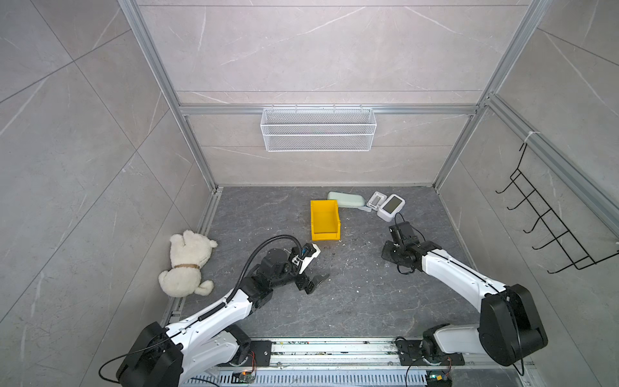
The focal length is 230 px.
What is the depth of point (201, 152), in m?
1.102
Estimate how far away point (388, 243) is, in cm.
81.7
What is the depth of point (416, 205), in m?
1.161
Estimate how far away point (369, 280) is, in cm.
91.0
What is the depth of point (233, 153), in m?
1.115
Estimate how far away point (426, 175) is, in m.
1.239
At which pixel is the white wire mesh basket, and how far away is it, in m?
(281, 134), 1.023 m
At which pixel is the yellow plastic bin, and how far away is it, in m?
(325, 217), 1.137 m
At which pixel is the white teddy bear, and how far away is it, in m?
(190, 250), 0.886 m
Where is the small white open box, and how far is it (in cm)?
(375, 202), 114.4 cm
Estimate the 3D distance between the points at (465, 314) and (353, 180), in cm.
75.2
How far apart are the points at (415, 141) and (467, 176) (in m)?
0.280
